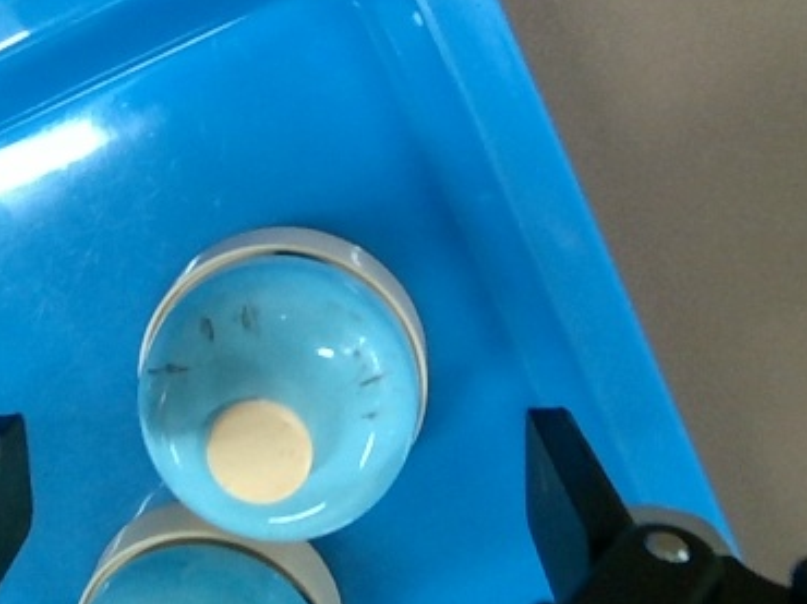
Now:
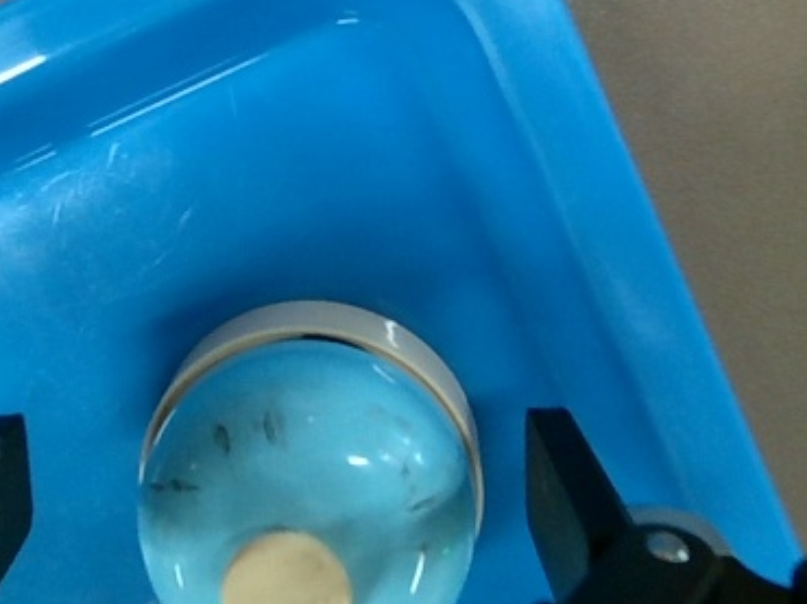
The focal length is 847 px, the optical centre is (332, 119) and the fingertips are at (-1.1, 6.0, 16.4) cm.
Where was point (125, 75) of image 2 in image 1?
[111, 41]
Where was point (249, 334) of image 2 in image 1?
[231, 252]
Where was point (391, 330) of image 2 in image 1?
[355, 252]
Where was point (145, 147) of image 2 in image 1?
[130, 104]
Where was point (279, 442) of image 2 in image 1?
[254, 330]
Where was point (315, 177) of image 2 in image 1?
[285, 125]
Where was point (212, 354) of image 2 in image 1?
[199, 270]
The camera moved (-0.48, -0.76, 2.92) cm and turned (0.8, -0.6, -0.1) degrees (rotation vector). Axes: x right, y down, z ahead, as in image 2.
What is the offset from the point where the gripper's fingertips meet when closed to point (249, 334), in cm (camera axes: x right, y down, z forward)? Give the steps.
Same point in image 1: (231, 252)
Lens distortion: small
Without the rotation = (231, 252) rotated by (-0.8, 0.6, 0.1) degrees = (240, 264)
Parallax in y = 264 - 334 = -70 px
Pixels from centre = 264 - 119 = 145 px
Depth = (focal length * move down - pixels from centre * move ahead) / parallax = (847 * (-0.76) - 145 * 2.92) / (-70) = (-643.72 - 423.4) / (-70) = -1067.12 / (-70) = 15.2 cm
Right of the camera = (x - centre x) * depth / focal length = (249 - 332) * 15.2 / 847 = -1.5 cm
Down from the camera = (y - centre y) * depth / focal length = (334 - 119) * 15.2 / 847 = 3.9 cm
From the fingertips = (right, down, depth) - fingertips = (-1.5, 3.9, 15.2) - (-1.1, 6.0, 16.4) = (-0.4, -2.1, -1.2) cm
Would closing now pinch that exact spot? no
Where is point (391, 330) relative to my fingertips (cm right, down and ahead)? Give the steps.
Same point in image 1: (355, 252)
Lens distortion: small
Without the rotation = (355, 252) rotated by (-0.8, 0.6, 0.1) degrees = (364, 264)
Parallax in y = 264 - 330 = -66 px
Pixels from centre = 264 - 119 = 145 px
Depth = (focal length * move down - pixels from centre * move ahead) / parallax = (847 * (-0.76) - 145 * 2.92) / (-66) = (-643.72 - 423.4) / (-66) = -1067.12 / (-66) = 16.2 cm
Right of the camera = (x - centre x) * depth / focal length = (391 - 332) * 16.2 / 847 = 1.1 cm
Down from the camera = (y - centre y) * depth / focal length = (330 - 119) * 16.2 / 847 = 4.0 cm
From the fingertips = (right, down, depth) - fingertips = (1.1, 4.0, 16.2) - (-1.1, 6.0, 16.4) = (2.2, -2.0, -0.2) cm
Would closing now pinch that exact spot? no
